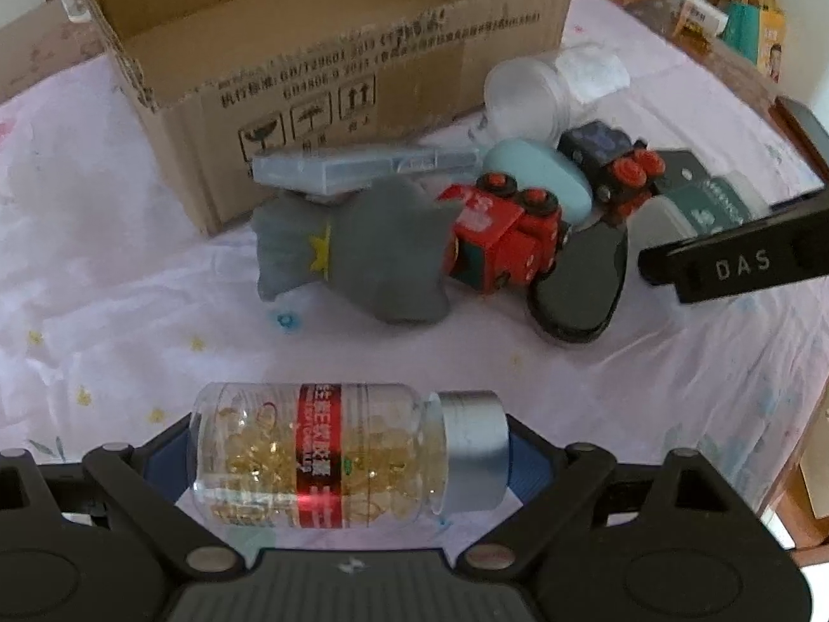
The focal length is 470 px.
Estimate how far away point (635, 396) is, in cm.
17.3
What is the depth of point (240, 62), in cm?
27.5
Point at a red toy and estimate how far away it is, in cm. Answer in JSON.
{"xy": [509, 234], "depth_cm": 17.8}
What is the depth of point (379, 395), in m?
0.132
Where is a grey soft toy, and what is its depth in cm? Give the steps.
Pixel: (379, 249)
Opposite edges: (255, 232), (446, 256)
Span in the image = sqrt((446 - 255)^2 + (256 - 232)^2) = 193 px
Actual span: about 6.9 cm
Distance = focal length * actual span / span in the image = 470 * 6.9 / 193 = 16.8 cm
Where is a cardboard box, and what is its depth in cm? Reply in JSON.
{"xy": [252, 77], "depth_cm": 16.0}
